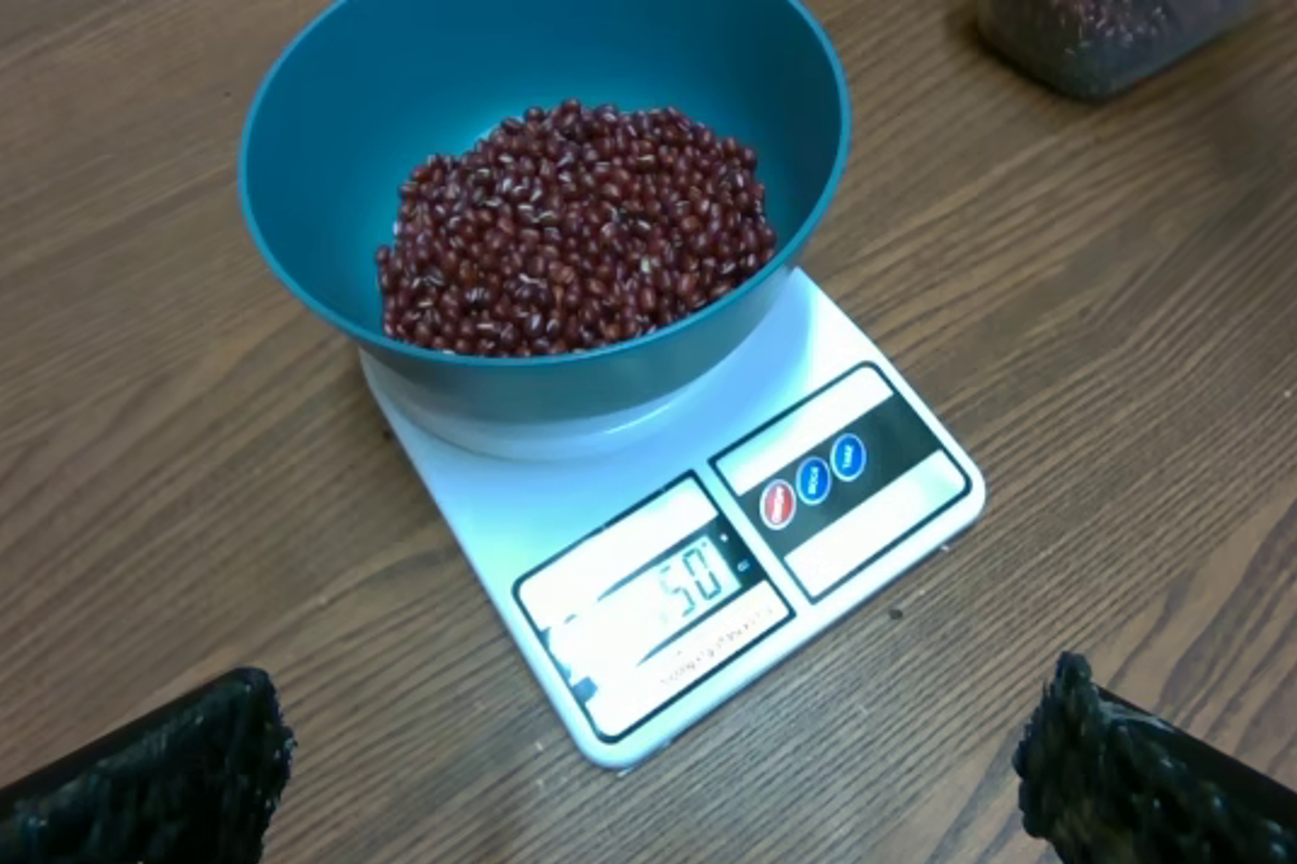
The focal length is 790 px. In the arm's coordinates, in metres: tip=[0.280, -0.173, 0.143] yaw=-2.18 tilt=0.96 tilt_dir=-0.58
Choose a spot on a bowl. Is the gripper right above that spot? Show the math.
Bowl: at (402, 73)
Where the gripper would land: (687, 805)
Offset right in the picture: about -0.092 m
Offset up in the picture: about 0.216 m
Picture right, in the arm's axes = (cos(yaw), sin(yaw)) = (cos(-2.18), sin(-2.18)) = (-0.572, -0.820)
Picture up, in the arm's axes = (-sin(yaw), cos(yaw)) = (0.820, -0.572)
Move = offset right * picture right + offset up * picture up = -0.092 * (-0.572, -0.820) + 0.216 * (0.820, -0.572) = (0.230, -0.048) m
Goal = tip + move = (0.280, -0.173) + (0.230, -0.048) = (0.510, -0.221) m
Distance to move = sqrt(0.230^2 + (-0.048)^2) = 0.235 m
Lined up (within 0.02 m)? 0.235 >= 0.02, so no
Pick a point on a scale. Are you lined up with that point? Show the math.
Scale: at (681, 528)
Where the gripper would land: (687, 805)
Offset right in the picture: about -0.001 m
Offset up in the picture: about 0.078 m
Picture right, in the arm's axes = (cos(yaw), sin(yaw)) = (cos(-2.18), sin(-2.18)) = (-0.572, -0.820)
Picture up, in the arm's axes = (-sin(yaw), cos(yaw)) = (0.820, -0.572)
Move = offset right * picture right + offset up * picture up = -0.001 * (-0.572, -0.820) + 0.078 * (0.820, -0.572) = (0.065, -0.044) m
Goal = tip + move = (0.280, -0.173) + (0.065, -0.044) = (0.345, -0.217) m
Distance to move = sqrt(0.065^2 + (-0.044)^2) = 0.078 m
Lined up (within 0.02 m)? 0.078 >= 0.02, so no
